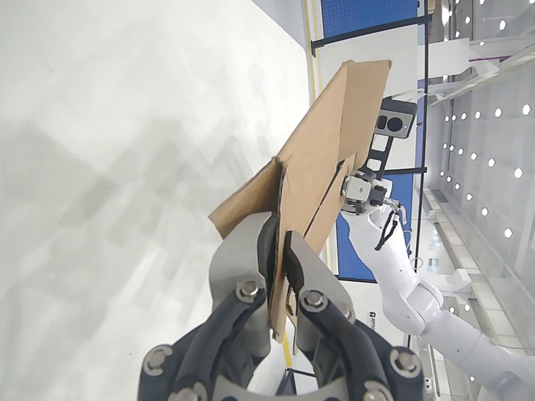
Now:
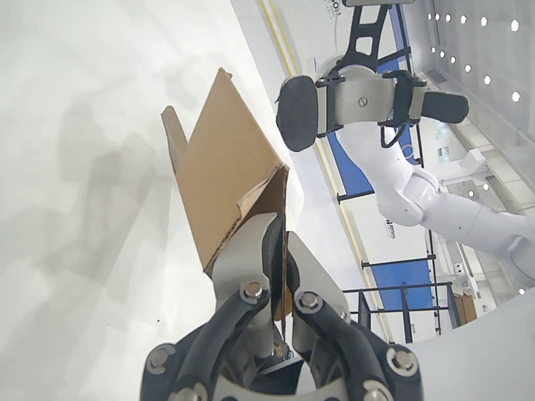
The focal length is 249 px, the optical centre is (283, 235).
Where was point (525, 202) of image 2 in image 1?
[502, 334]
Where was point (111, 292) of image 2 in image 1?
[143, 322]
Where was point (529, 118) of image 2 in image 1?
[517, 255]
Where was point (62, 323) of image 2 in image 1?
[90, 344]
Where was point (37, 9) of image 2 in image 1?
[183, 53]
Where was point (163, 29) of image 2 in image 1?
[259, 102]
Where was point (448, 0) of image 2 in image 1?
[464, 137]
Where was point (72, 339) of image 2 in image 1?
[91, 364]
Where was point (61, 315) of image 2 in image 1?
[93, 335]
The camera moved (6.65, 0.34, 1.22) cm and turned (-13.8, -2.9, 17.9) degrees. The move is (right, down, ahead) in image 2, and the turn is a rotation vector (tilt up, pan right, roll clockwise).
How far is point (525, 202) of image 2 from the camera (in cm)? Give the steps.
Same point in image 1: (502, 334)
Lens distortion: too large to triangulate
Depth by eye ≈ 410.8 cm
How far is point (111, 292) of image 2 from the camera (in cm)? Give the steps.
Same point in image 1: (143, 322)
Lens distortion: small
With the camera's turn undone = (143, 322) rotated by (13.8, 2.9, -17.9) degrees = (189, 291)
Parallax in x = 189 − 111 = 78 px
Pixels from centre = 189 − 283 = -94 px
Depth = (focal length × move right − pixels from centre × move ahead) / parallax = (249 × 6.65 − (-94) × 1.22) / 78 = (1655.85 − (-114.68)) / 78 = 1770.53 / 78 = 22.7 cm
